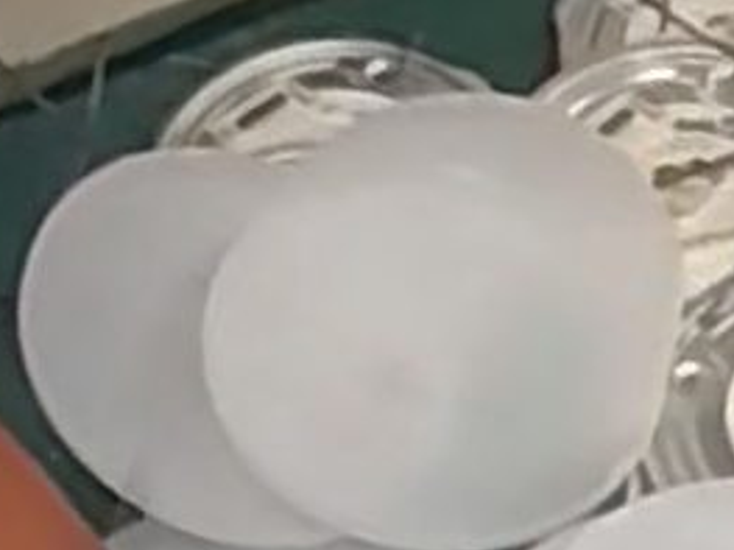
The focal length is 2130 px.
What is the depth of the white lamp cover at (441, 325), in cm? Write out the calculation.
Endpoints: (201, 325), (681, 325)
Real span: about 12.2 cm
Span in pixels = 681 - 201 = 480 px
Distance from the camera = focal length * real span / span in pixels = 2130 * 12.2 / 480 = 54.1 cm
